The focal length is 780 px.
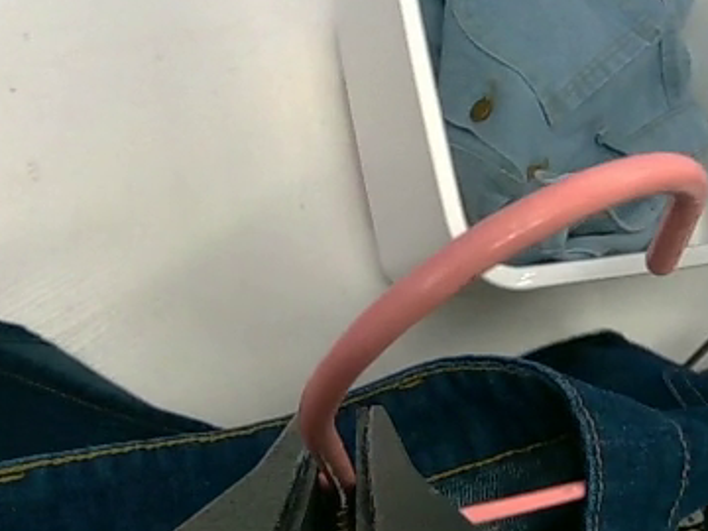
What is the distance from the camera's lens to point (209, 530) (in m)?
0.085

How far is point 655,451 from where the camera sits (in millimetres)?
206

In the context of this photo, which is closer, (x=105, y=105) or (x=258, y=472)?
(x=258, y=472)

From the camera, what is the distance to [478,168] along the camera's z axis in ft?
1.751

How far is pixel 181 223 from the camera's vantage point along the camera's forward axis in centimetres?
54.2

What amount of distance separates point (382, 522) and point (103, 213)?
0.475 meters

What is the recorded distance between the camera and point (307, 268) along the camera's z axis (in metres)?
0.565

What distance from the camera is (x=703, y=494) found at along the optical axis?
223mm

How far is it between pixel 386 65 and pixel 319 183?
123 mm

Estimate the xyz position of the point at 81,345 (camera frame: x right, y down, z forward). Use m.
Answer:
(-0.176, 0.052, 0.500)

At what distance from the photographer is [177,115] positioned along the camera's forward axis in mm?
559

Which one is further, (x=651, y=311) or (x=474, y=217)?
(x=651, y=311)

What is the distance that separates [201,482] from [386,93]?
32.8 centimetres

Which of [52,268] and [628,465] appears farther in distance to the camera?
[52,268]

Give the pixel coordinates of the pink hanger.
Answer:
(508, 227)

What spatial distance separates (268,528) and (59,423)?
422 mm

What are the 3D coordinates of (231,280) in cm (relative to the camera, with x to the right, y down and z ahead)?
(-8.5, 1.1, 54.3)

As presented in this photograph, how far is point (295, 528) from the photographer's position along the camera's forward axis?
86mm
